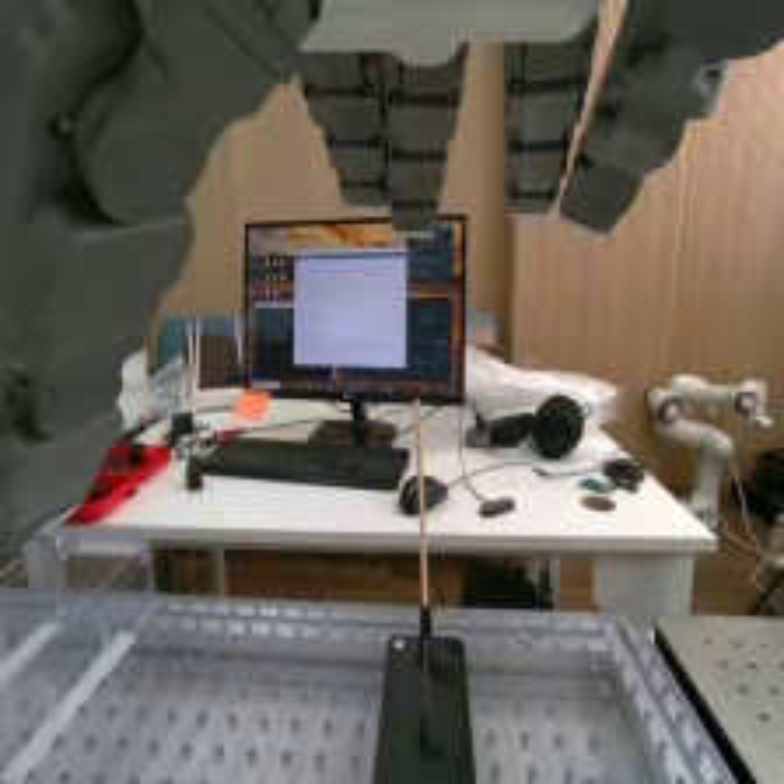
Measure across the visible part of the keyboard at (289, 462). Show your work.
Actual span ≈ 41.3 cm
Endpoints: (208, 457), (404, 470)
Span in the image = √((404 − 208)² + (470 − 457)²) = 196 px
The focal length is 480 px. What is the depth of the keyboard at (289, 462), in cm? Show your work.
Distance from the camera = focal length × actual span / span in the image = 480 × 41.3 / 196 = 101.1 cm
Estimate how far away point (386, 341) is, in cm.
108.3
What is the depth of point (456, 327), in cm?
105.3
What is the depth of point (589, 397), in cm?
112.5
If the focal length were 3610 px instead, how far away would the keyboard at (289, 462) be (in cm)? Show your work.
Distance from the camera = focal length × actual span / span in the image = 3610 × 41.3 / 196 = 760.7 cm
